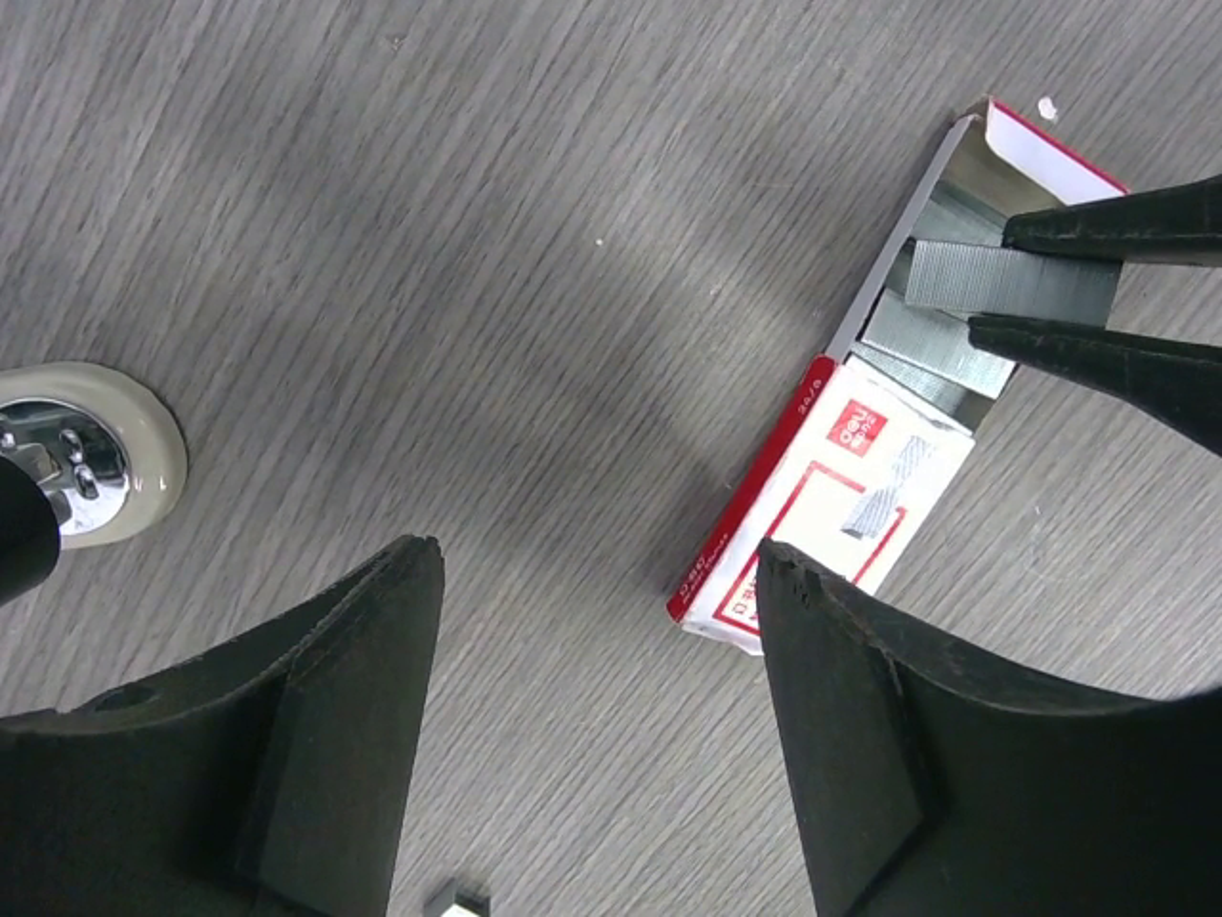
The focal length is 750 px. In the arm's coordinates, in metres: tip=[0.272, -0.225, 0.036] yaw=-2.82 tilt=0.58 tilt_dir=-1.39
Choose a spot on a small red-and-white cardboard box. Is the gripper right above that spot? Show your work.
Small red-and-white cardboard box: pixel (860, 459)
Spot straight below the gripper: (587, 513)
Gap right in the picture ≈ 0.058 m
Gap up in the picture ≈ 0.015 m
Picture right, in the arm's axes = (cos(yaw), sin(yaw)) = (cos(-2.82), sin(-2.82)) = (-0.949, -0.316)
Picture up, in the arm's axes = (-sin(yaw), cos(yaw)) = (0.316, -0.949)
Move = gap right × picture right + gap up × picture up = 0.058 × (-0.949, -0.316) + 0.015 × (0.316, -0.949) = (-0.050, -0.033) m
Goal = tip + move = (0.272, -0.225) + (-0.050, -0.033) = (0.222, -0.258) m
Distance to move = √((-0.050)² + (-0.033)²) = 0.060 m
Lined up (within 0.02 m)? 0.060 ≥ 0.02, so no
